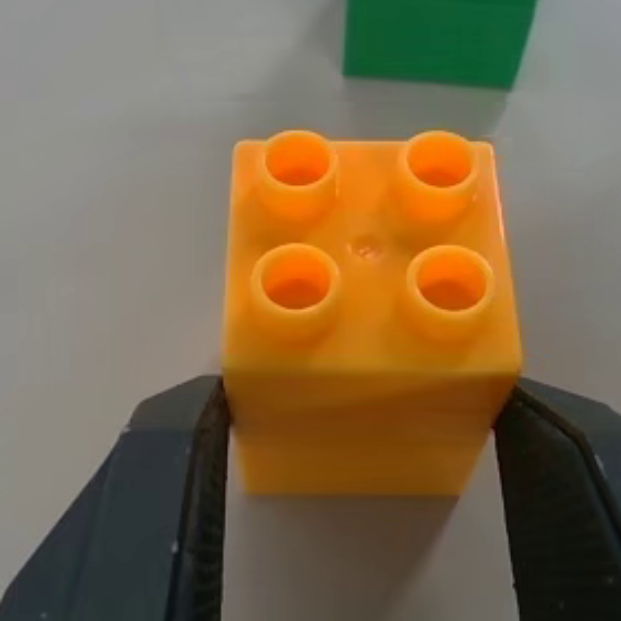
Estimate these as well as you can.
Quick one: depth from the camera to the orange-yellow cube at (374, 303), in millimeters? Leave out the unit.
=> 94
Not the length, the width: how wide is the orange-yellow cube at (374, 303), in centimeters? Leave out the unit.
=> 3.1
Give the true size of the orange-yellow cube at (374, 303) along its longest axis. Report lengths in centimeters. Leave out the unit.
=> 4.4
